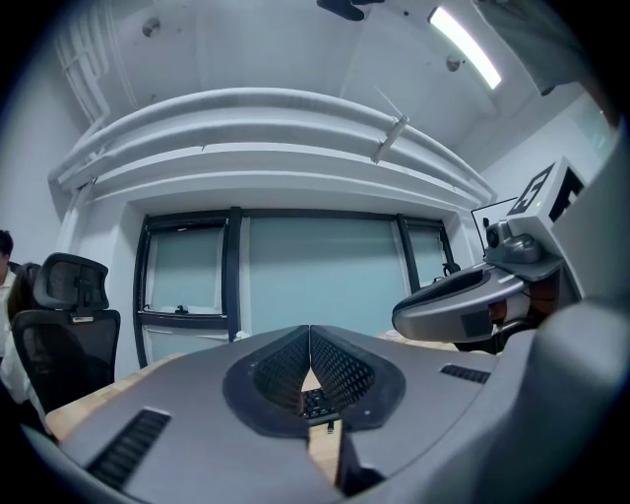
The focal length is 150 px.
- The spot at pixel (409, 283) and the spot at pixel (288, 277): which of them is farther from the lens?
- The spot at pixel (409, 283).
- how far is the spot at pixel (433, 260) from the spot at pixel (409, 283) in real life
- 60cm.
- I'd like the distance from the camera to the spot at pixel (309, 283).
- 118cm.
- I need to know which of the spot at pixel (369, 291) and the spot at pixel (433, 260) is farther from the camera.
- The spot at pixel (433, 260).
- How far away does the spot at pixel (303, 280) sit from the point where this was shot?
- 118cm.
